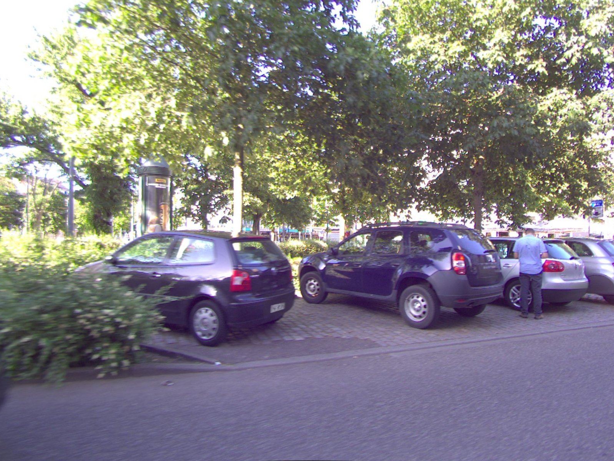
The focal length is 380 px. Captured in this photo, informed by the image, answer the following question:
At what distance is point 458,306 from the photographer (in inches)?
277

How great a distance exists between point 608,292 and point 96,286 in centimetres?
1046

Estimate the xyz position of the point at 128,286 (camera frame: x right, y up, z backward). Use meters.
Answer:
(-2.01, -0.60, -4.27)

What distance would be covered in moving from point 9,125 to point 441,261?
38254mm

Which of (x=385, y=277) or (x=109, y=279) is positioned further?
(x=385, y=277)

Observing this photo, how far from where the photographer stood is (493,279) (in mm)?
6311

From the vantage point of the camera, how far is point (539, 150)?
10055mm

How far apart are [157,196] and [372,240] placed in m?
13.2

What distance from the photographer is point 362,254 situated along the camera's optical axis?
23.1 ft

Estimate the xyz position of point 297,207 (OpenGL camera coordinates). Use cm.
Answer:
(-70, 169, -2877)

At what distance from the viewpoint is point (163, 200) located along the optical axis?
17.6m

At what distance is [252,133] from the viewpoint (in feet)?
19.6

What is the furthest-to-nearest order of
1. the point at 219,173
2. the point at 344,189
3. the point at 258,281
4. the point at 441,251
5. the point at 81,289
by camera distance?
1. the point at 219,173
2. the point at 344,189
3. the point at 441,251
4. the point at 258,281
5. the point at 81,289

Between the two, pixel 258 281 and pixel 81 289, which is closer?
pixel 81 289

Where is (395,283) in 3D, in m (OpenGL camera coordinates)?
(1.52, -0.87, -6.47)

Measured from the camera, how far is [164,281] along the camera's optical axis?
3.86 metres

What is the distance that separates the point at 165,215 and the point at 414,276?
14.1m

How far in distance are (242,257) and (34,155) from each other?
37.7m

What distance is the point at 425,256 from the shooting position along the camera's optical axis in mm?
6028

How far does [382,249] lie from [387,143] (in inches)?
95.6

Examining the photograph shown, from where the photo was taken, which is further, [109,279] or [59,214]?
[59,214]

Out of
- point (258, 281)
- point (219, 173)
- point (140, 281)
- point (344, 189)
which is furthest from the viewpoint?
point (219, 173)

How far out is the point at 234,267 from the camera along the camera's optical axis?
479cm
